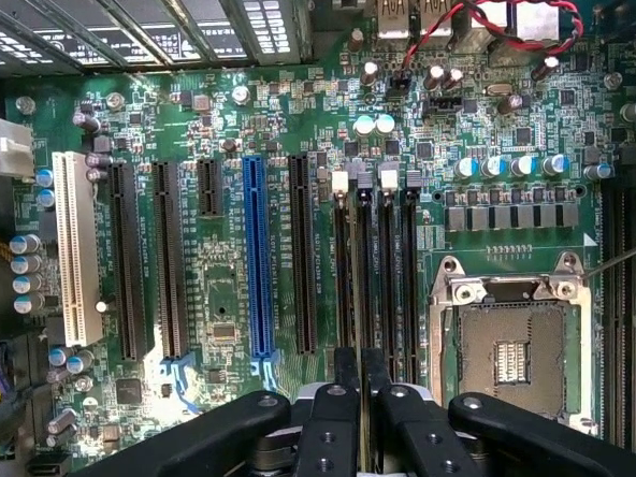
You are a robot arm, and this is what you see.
how far away is the CPU socket at (512, 352) from the camera in this shot
(Unit: mm)
196 mm.
Work out how far the surface at (201, 403) is from the camera's viewpoint. (Unit: mm)
203 mm.
distance camera the ram at (357, 294)
(Unit: mm)
195 mm.
Checking: how far is the ram at (357, 294) from the surface at (438, 163), in mm?
71 mm.
